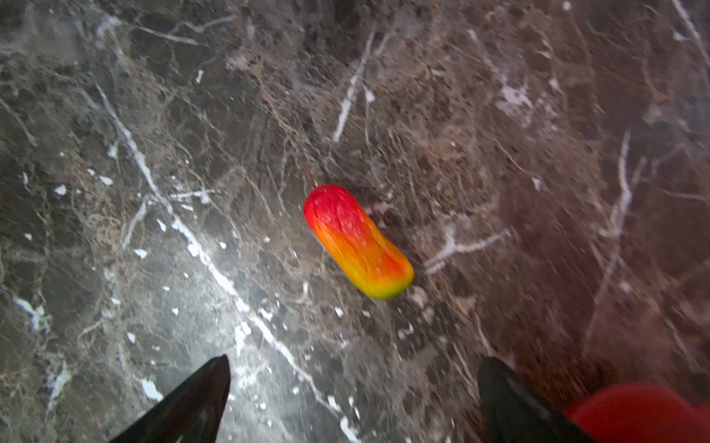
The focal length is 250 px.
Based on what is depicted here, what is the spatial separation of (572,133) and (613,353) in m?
0.159

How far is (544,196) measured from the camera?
7.49 inches

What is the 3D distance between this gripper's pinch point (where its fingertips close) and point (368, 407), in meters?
0.110

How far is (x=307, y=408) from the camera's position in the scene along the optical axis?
17.6 centimetres

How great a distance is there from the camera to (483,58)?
19.3 cm

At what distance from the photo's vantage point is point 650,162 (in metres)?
0.195

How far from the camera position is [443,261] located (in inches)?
7.28

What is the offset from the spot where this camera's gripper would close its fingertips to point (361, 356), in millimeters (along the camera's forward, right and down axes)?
(85, 7, 38)

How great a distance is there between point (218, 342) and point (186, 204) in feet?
0.310

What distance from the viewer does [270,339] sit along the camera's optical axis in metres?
0.177

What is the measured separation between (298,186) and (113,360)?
0.170 meters

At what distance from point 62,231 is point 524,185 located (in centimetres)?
33.5

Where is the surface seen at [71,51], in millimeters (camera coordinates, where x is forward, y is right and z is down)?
(180, -202, -117)

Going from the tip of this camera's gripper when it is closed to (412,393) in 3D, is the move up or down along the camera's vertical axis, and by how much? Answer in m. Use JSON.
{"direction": "down", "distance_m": 0.062}

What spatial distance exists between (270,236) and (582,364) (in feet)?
0.811

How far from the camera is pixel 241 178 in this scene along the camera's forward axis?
7.14 inches

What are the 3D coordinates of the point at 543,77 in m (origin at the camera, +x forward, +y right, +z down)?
(0.194, 0.148, -0.108)

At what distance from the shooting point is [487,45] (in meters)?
0.193

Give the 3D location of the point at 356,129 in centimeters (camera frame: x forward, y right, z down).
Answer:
(18.6, 0.3, -6.7)

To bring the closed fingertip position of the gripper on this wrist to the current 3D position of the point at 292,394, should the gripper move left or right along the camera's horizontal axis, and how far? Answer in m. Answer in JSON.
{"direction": "left", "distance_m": 0.041}

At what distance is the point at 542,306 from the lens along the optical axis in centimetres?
18.7

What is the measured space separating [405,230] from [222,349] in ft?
0.499
